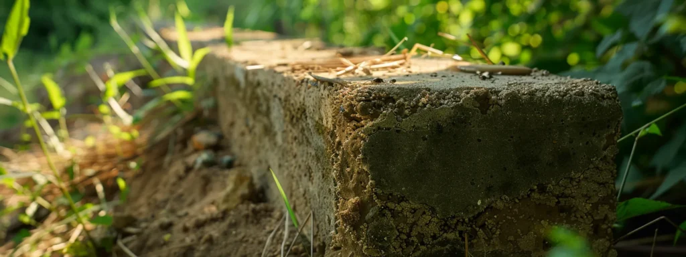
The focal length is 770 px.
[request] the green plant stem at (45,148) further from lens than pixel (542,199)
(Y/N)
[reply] Y
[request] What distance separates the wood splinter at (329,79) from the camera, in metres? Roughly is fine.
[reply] 0.56 m
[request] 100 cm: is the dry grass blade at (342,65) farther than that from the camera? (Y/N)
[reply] N
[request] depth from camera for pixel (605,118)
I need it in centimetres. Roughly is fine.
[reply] 53 cm
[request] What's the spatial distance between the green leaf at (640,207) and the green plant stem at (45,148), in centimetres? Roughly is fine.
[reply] 57 cm
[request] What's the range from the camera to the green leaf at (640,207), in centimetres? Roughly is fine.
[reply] 57 cm
